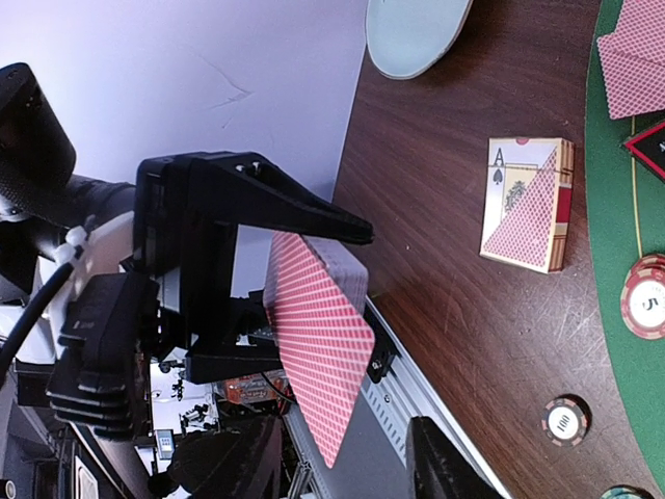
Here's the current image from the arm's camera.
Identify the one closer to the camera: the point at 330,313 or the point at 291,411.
the point at 330,313
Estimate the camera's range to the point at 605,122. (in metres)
roughly 0.171m
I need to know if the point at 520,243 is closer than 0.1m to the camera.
no
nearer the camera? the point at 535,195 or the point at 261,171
the point at 261,171
